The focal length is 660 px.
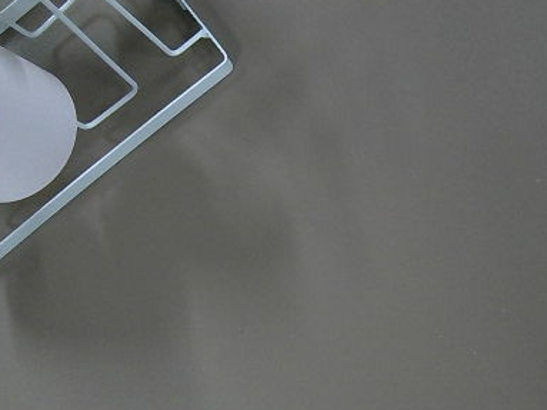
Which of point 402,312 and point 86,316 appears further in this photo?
point 86,316

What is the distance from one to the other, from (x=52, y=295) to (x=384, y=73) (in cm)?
25.4

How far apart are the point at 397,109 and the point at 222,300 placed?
16.1cm

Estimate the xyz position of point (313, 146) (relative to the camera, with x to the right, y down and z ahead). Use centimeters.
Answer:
(2.5, -3.7, 42.1)

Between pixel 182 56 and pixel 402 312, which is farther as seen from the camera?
pixel 182 56

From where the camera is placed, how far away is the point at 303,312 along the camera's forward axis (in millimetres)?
399

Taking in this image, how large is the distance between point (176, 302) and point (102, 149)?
0.113 meters

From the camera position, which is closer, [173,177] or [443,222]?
[443,222]

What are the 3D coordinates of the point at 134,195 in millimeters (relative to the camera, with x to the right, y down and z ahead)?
(-88, -6, 438)

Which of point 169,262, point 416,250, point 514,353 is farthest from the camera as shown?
point 169,262

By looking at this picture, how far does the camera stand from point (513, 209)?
0.387m

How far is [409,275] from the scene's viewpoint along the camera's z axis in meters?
0.391

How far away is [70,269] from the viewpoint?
1.428 feet

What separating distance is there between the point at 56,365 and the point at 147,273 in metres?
0.081

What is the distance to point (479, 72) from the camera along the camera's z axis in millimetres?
410

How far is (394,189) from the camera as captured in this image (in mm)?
404

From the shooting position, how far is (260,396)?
0.393m

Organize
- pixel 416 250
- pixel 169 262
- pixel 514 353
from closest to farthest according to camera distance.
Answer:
pixel 514 353 → pixel 416 250 → pixel 169 262

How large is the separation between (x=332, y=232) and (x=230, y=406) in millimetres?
122

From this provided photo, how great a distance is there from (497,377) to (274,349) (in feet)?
0.434

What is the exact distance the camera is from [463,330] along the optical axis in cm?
37.8

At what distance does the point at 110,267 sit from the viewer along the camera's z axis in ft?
1.411

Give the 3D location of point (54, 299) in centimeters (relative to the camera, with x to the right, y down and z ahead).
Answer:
(-13.9, 6.0, 43.3)
